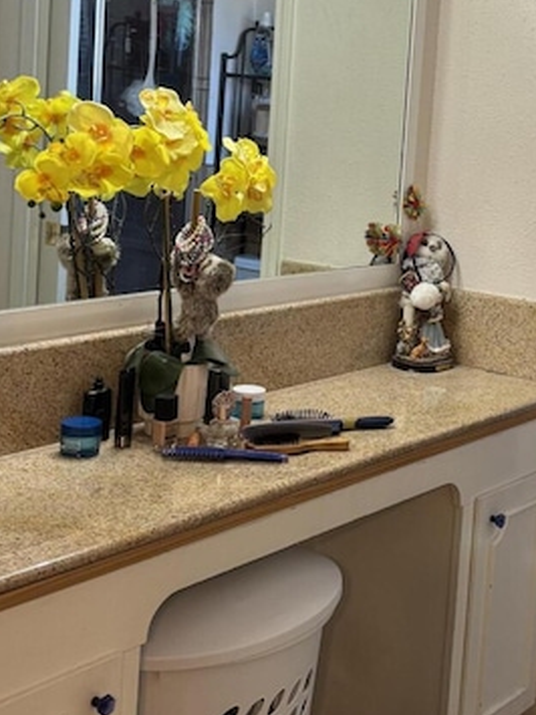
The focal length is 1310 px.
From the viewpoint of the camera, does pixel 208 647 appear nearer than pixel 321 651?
Yes

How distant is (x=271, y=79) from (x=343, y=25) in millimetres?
255

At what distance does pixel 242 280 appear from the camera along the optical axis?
2606 millimetres

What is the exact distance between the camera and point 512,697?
2.91 meters

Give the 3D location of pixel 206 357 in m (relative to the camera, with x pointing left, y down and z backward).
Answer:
(0.10, 0.00, -2.25)

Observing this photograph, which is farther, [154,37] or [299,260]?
[299,260]

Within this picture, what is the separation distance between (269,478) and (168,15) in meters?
0.84

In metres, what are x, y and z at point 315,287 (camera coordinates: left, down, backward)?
(-0.10, -0.15, -2.77)

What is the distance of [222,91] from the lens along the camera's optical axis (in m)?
2.47

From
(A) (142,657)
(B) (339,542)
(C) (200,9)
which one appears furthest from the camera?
(B) (339,542)

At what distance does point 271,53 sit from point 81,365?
757 mm

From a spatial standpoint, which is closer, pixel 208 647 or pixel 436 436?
pixel 208 647

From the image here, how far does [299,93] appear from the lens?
8.69ft

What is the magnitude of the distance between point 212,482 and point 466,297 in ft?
3.57

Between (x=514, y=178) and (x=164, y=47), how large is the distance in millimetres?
926

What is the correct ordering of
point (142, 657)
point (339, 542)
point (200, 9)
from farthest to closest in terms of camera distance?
1. point (339, 542)
2. point (200, 9)
3. point (142, 657)

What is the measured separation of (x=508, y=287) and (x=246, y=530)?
43.9 inches

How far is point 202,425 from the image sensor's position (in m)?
2.24

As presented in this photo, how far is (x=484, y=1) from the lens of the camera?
9.37ft

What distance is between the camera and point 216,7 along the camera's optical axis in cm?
240

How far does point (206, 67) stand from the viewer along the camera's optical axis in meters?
2.42

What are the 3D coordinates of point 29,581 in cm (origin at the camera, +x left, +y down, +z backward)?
(29, 27, -169)

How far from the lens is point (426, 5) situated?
288 cm
